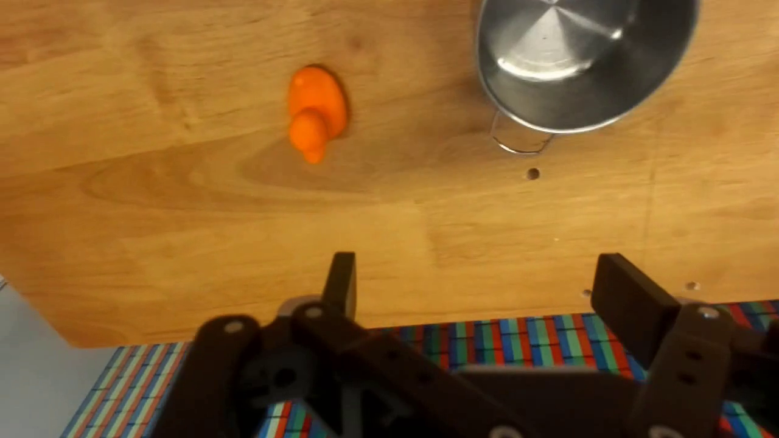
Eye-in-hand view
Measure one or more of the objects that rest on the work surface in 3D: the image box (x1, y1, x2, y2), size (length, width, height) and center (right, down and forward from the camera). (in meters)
1. orange toy: [288, 66, 348, 164], [0.045, 0.032, 0.051], [-0.045, -0.070, 0.279] m

